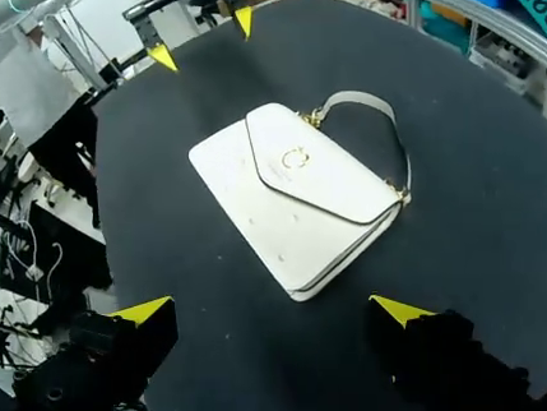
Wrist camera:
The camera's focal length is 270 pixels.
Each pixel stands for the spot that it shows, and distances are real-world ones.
The spot at (314, 295) and the spot at (52, 245) sit about 1265 mm from each other.
The spot at (314, 295) is at a depth of 245 mm.
The camera is separated from the spot at (52, 245) by 931 mm.
Between the spot at (457, 15) and the spot at (272, 336), the more distant from the lens is the spot at (457, 15).
Measured from the camera, the farther of the spot at (365, 239) and the spot at (181, 176) is the spot at (181, 176).
